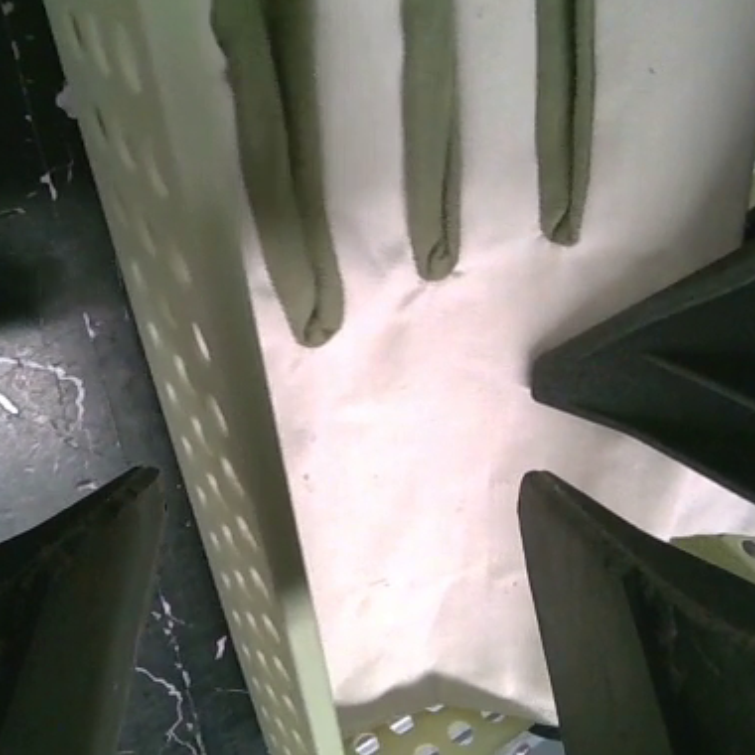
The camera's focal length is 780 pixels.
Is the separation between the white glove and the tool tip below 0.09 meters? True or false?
true
